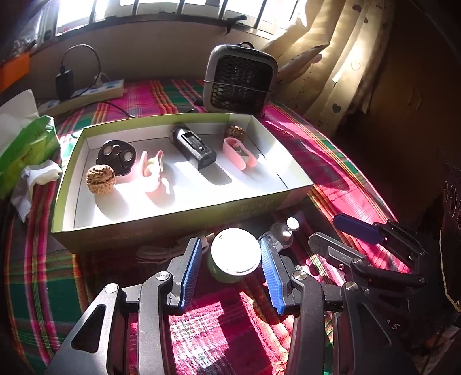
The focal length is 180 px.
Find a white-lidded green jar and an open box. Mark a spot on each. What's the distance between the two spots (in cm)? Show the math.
White-lidded green jar: pixel (235, 255), depth ≈ 11.1 cm
Open box: pixel (179, 222), depth ≈ 12.3 cm
Offset across the image ≈ 4.5 cm
Depth offset = 12.3 − 11.1 = 1.2 cm
Distance = √(offset across the image² + depth offset²) = √(4.5² + 1.2²) = 4.7 cm
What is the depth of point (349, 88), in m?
0.59
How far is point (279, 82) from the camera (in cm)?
50.9
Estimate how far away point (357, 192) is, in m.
0.26
